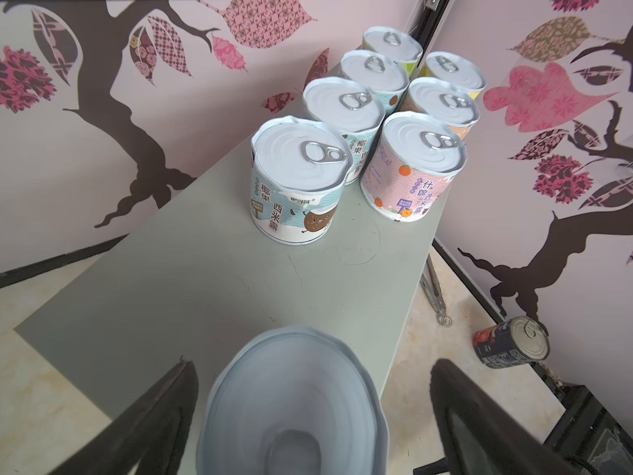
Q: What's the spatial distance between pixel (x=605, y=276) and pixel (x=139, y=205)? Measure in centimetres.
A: approx. 91.1 centimetres
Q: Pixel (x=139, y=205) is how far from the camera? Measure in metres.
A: approx. 0.554 metres
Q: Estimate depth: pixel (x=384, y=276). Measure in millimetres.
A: approx. 224 millimetres
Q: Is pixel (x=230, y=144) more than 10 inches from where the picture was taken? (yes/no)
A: yes
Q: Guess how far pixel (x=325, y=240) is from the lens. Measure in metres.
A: approx. 0.231 metres
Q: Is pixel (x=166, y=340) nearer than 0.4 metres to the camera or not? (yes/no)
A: yes
